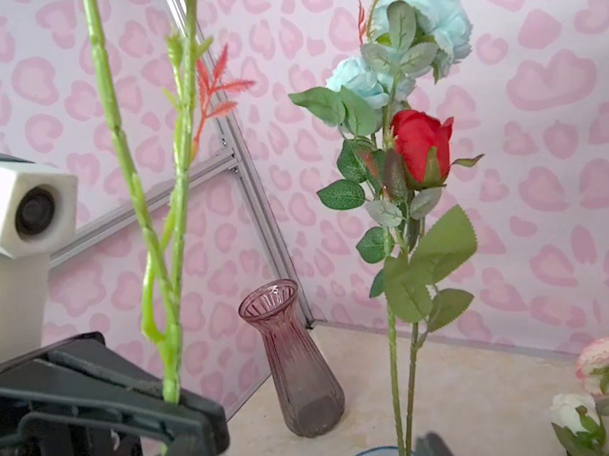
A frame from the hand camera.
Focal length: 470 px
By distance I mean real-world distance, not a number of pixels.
straight-line distance pixel <539, 39> to pixel <595, 17>: 6.1cm.
Euclidean distance pixel <445, 152> to pixel <270, 161>: 61.8cm.
pixel <539, 39> z-depth: 55.4cm.
closer to viewer pixel <595, 17> vs pixel <192, 335>: Pixel <595, 17>.
distance from camera to pixel <528, 50>: 56.6cm.
range to pixel <445, 152>: 35.9cm.
